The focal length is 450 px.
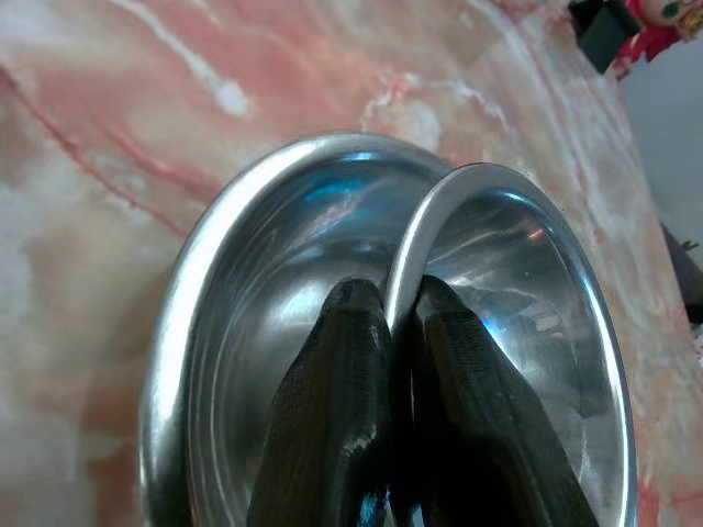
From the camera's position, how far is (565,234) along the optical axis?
0.153 metres

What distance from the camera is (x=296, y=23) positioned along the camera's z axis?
0.717 feet

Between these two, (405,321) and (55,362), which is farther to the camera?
(55,362)

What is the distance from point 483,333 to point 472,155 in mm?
224

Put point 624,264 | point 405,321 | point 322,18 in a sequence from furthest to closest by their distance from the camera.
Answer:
1. point 624,264
2. point 322,18
3. point 405,321

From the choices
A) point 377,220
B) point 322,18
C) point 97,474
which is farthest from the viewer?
point 322,18

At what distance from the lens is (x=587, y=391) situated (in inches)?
6.16

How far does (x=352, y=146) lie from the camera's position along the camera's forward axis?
13.4cm

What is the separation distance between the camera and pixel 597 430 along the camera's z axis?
15.2cm

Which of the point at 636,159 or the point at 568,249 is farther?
the point at 636,159

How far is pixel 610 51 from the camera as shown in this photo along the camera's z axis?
0.613 metres

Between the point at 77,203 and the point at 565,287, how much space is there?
0.520ft

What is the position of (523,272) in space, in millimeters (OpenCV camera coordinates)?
(58, 3, 155)

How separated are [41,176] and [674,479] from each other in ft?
1.196

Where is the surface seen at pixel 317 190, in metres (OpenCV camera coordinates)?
(-0.011, -0.022, 0.136)

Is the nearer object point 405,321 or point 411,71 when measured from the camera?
point 405,321

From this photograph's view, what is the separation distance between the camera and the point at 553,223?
0.487 feet

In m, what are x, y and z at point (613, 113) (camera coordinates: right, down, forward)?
(0.313, -0.181, 0.535)

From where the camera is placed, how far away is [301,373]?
0.065 metres

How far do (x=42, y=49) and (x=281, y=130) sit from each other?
0.269 feet

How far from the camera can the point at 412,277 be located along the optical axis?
88 millimetres

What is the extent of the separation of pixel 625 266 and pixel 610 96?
0.301m

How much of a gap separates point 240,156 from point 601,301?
0.141 meters
